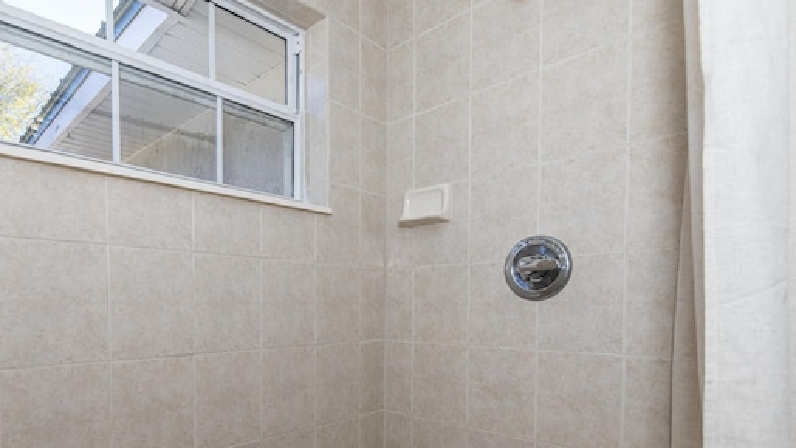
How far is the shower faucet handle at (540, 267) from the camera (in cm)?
124.0
